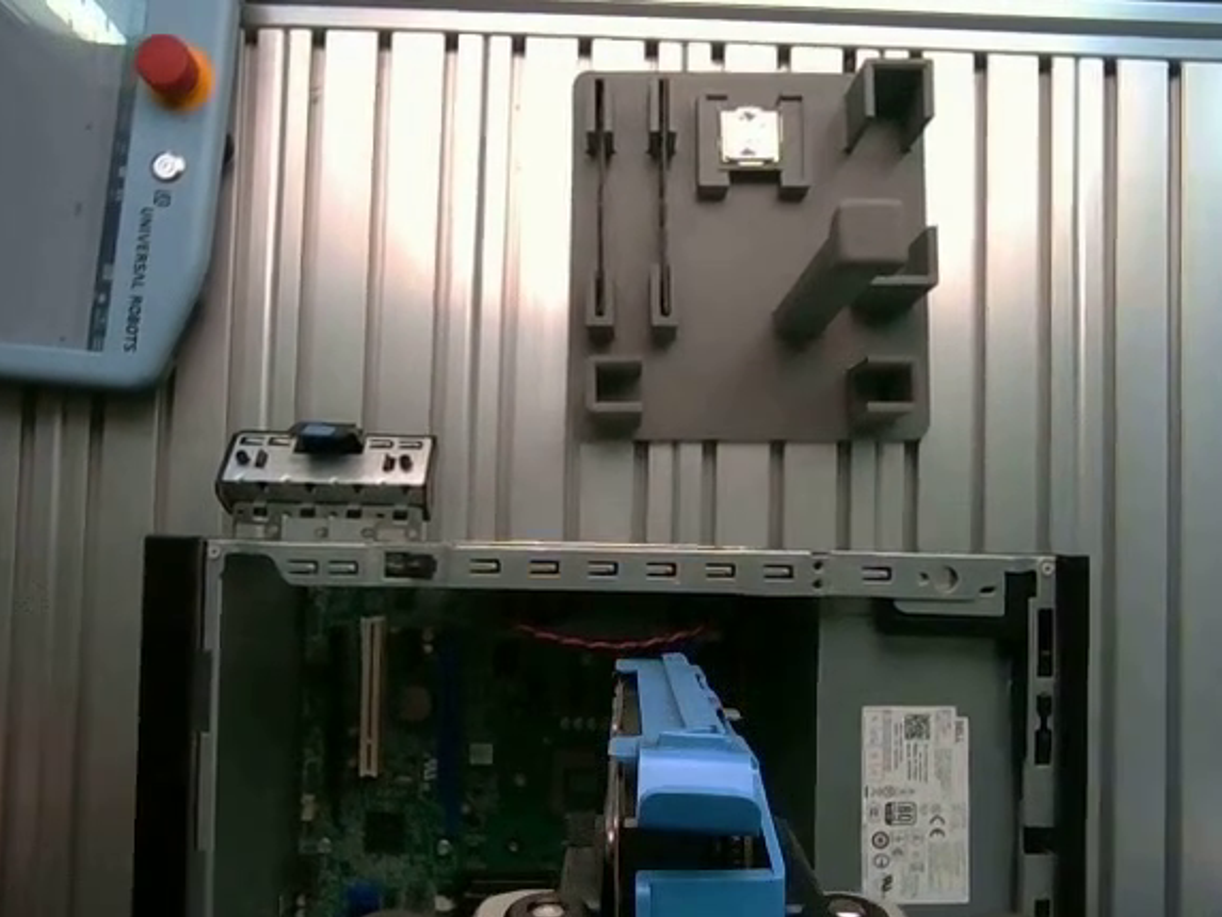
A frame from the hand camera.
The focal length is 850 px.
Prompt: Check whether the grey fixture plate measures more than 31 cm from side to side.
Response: No

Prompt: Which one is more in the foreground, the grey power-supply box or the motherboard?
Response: The grey power-supply box is closer to the camera.

